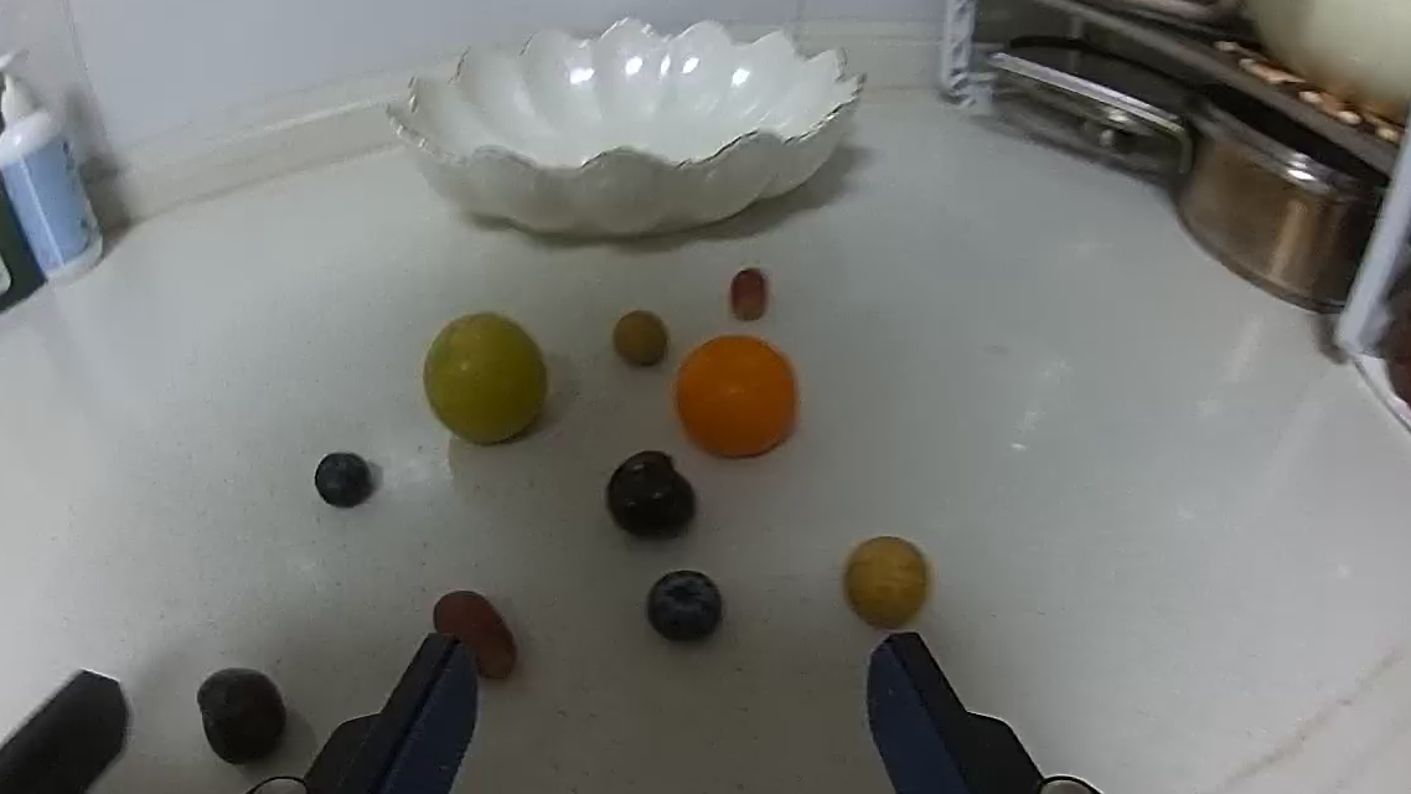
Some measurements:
What gripper opening do I need for the yellow-green round fruit seen at (485, 377), in centimetres? Use a full sentence. -> The span of the yellow-green round fruit seen at (485, 377) from edge to edge is 4.9cm.
Using depth, how far is the white scalloped bowl seen at (601, 165) from the blueberry seen at (685, 607), in centimetres? Use a full sentence. -> Measured in 3D, the distance from the white scalloped bowl seen at (601, 165) to the blueberry seen at (685, 607) is 20.7cm.
Which is more close to camera, the blueberry seen at (685, 607) or the yellow-green round fruit seen at (485, 377)? Use a full sentence. -> Looking at the blueberry seen at (685, 607) and the yellow-green round fruit seen at (485, 377), what sits nearer the lens is the blueberry.
